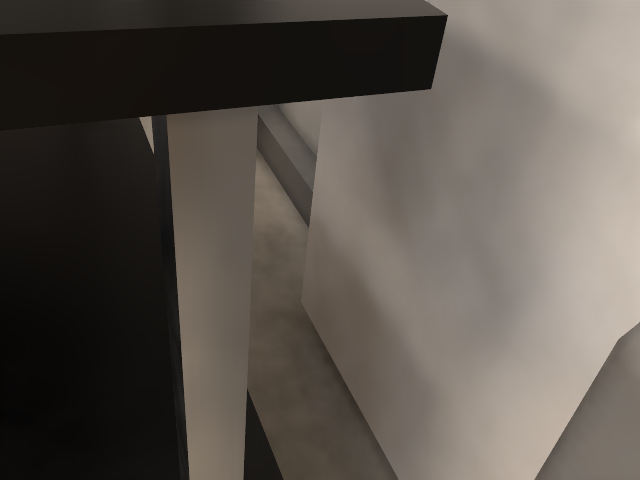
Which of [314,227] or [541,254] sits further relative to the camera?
[314,227]

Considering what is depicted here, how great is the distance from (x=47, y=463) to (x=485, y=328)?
498mm

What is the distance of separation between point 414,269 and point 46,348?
0.487 metres

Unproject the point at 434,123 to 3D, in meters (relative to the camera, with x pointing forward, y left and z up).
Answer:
(0.754, -0.143, 0.146)

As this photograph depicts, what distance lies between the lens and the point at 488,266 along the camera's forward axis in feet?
2.309

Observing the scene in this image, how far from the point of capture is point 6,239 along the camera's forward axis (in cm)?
82.1

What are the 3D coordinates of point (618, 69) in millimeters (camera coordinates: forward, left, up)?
(498, -247, 141)

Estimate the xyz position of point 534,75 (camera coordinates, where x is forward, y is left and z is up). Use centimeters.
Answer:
(58.5, -20.8, 16.0)

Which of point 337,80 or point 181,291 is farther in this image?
point 181,291

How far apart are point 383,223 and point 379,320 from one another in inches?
6.87

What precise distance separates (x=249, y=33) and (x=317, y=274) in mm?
1036

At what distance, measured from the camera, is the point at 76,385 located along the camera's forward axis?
64.9 centimetres

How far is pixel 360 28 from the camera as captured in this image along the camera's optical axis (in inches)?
8.52

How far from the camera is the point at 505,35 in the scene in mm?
612

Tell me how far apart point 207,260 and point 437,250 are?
1.755 ft

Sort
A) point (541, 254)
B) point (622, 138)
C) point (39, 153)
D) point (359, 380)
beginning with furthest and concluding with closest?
point (359, 380) > point (39, 153) > point (541, 254) > point (622, 138)

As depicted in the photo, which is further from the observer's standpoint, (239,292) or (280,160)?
(280,160)

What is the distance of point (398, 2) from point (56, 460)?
54.2 centimetres

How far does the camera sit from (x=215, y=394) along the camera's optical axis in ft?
1.241

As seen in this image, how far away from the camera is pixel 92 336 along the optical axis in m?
0.704

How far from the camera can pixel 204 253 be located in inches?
11.98

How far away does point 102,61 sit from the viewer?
188 millimetres

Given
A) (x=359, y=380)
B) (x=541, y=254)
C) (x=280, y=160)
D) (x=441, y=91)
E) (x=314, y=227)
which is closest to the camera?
(x=541, y=254)
